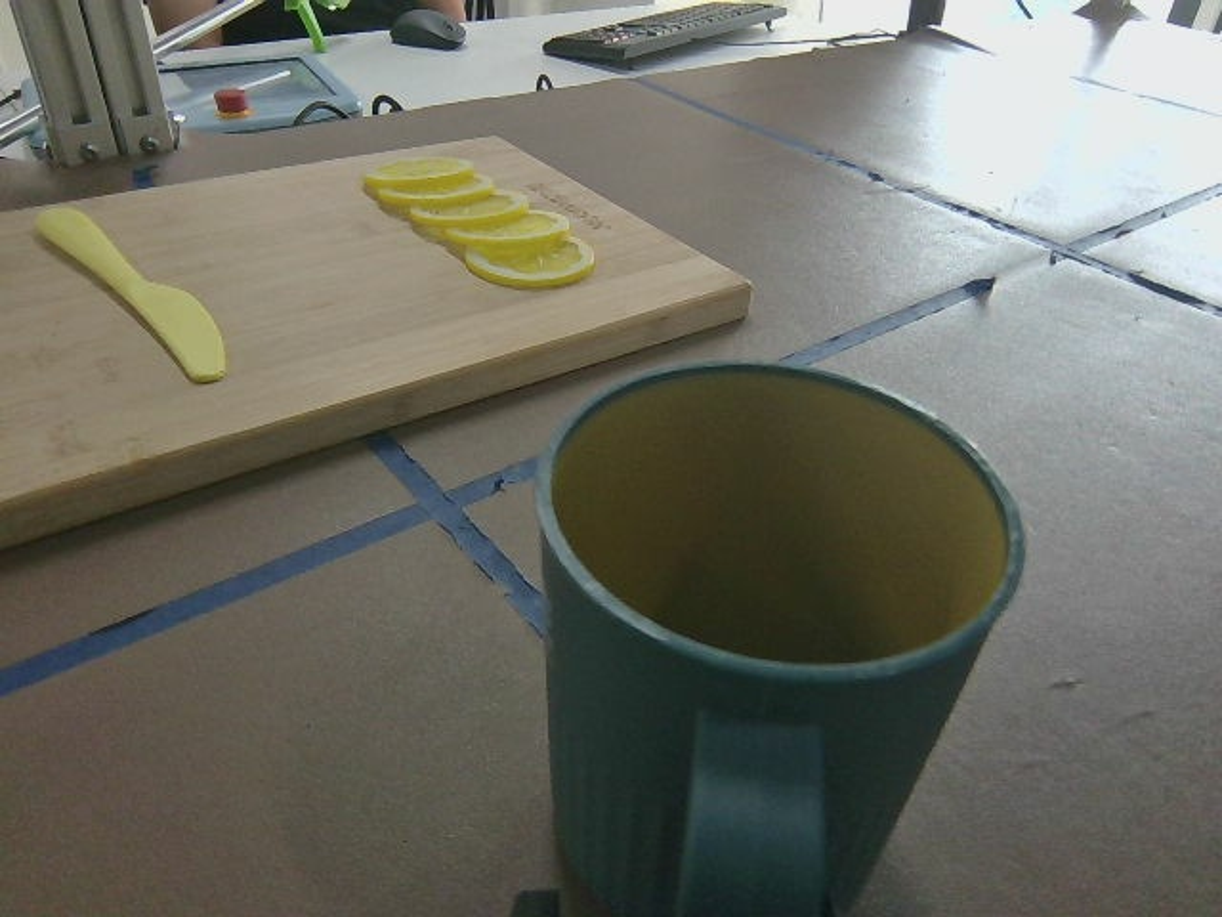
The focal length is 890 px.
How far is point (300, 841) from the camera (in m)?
0.197
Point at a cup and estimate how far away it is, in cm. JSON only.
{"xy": [783, 558], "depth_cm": 20.2}
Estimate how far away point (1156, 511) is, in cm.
31.0
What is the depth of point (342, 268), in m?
0.393
